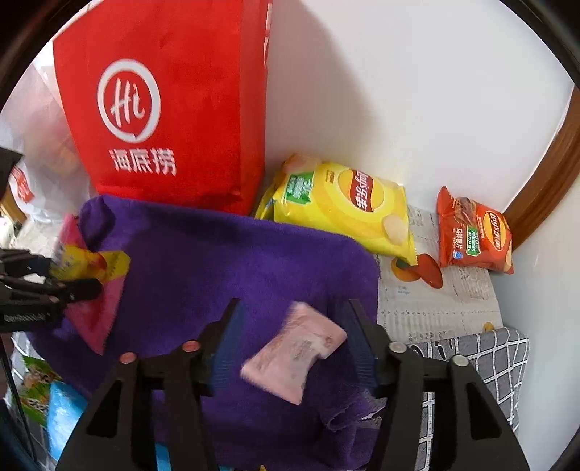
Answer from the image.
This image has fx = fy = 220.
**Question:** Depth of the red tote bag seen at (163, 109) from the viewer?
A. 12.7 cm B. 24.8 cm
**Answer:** A. 12.7 cm

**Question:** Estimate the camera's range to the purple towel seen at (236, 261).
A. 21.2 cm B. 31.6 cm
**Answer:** A. 21.2 cm

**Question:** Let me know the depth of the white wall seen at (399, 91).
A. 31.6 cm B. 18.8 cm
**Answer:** B. 18.8 cm

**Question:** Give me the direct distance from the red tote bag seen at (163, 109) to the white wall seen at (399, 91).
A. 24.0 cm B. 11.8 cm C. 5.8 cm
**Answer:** A. 24.0 cm

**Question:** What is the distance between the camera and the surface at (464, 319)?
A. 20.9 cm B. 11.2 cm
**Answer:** A. 20.9 cm

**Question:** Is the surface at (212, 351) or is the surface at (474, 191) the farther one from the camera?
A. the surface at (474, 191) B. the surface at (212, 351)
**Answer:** A. the surface at (474, 191)

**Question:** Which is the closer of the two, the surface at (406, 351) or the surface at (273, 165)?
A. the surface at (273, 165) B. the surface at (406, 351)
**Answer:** B. the surface at (406, 351)

